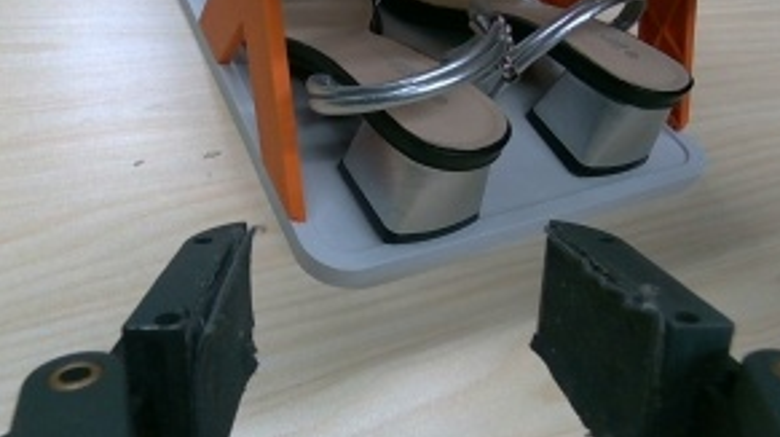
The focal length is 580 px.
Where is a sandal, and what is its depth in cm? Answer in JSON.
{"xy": [432, 135], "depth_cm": 21.3}
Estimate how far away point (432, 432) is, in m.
0.209
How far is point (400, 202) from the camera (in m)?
0.233
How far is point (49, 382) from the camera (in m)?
0.066
